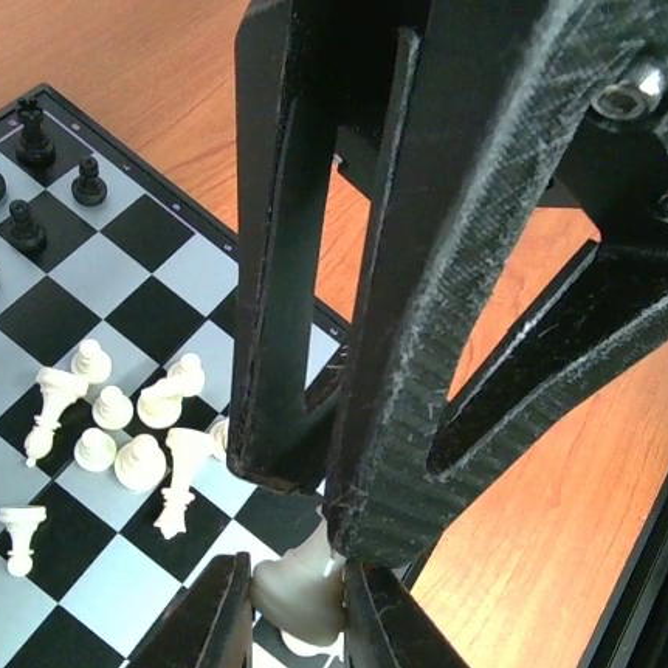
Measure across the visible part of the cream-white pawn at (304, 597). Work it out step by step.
Physical size ≈ 1.3 cm
Opposite edges: (269, 622), (342, 572)
Apparent size = √((342 − 269)² + (622 − 572)²) = 88 px
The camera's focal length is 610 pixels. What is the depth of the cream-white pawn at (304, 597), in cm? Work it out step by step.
Depth = focal length × physical size ÷ apparent size = 610 × 1.3 ÷ 88 = 9.0 cm
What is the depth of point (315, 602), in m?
0.087
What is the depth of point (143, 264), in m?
0.276
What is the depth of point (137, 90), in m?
0.331
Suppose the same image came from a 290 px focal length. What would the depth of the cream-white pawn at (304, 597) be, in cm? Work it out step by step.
Depth = focal length × physical size ÷ apparent size = 290 × 1.3 ÷ 88 = 4.3 cm
